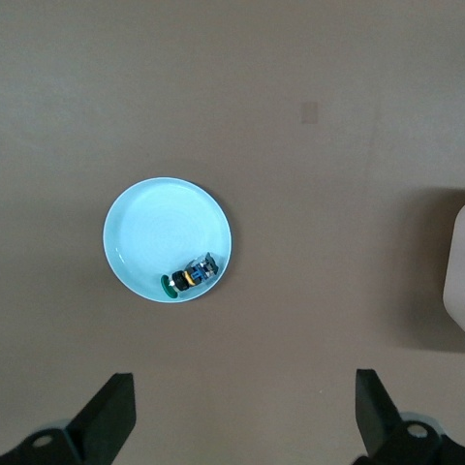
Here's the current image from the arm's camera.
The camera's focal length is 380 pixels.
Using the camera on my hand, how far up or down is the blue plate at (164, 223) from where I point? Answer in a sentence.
Go 4.8 centimetres up.
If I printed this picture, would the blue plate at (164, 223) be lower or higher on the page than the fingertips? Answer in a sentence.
In the picture, the blue plate at (164, 223) appears higher than the fingertips.
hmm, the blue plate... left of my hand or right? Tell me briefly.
Left.
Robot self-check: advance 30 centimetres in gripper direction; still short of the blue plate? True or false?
True.
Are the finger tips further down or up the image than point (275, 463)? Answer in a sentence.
The finger tips are further up in the image.
